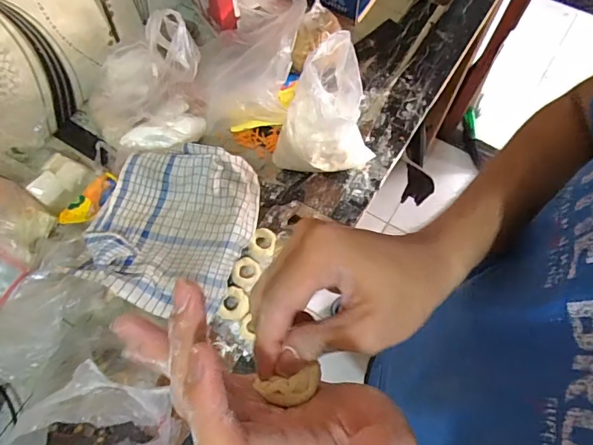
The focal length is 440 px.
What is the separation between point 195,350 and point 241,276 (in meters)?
0.540

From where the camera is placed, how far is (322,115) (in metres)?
0.603

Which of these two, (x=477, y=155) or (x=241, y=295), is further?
(x=477, y=155)

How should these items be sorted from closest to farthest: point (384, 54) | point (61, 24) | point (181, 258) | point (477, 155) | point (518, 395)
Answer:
point (518, 395), point (181, 258), point (61, 24), point (384, 54), point (477, 155)

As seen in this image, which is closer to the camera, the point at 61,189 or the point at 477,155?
the point at 61,189

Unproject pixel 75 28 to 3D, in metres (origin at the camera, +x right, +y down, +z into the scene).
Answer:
(-0.375, -0.330, 0.751)

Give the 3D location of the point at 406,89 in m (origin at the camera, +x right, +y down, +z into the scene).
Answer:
(0.207, -0.251, 0.836)

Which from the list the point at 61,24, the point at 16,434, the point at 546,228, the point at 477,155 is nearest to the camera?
the point at 546,228

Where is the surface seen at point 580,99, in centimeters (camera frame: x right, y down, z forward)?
(23.6, -10.2, 36.8)

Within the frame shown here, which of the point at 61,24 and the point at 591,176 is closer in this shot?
the point at 591,176

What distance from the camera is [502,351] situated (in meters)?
0.257

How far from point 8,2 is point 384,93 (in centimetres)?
61.5

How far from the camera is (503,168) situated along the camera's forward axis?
1.125ft

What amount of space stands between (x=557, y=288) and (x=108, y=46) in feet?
2.791

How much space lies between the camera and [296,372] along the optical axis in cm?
24.0

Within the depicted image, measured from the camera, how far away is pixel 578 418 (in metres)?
0.194

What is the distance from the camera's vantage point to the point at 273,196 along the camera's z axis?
2.525 feet

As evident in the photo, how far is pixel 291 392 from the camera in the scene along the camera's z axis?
9.09 inches

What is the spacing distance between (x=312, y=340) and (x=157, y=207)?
1.609 ft

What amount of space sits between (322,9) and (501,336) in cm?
73.1

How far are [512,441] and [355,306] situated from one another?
10.6cm

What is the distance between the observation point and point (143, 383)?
623 mm

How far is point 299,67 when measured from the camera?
800mm
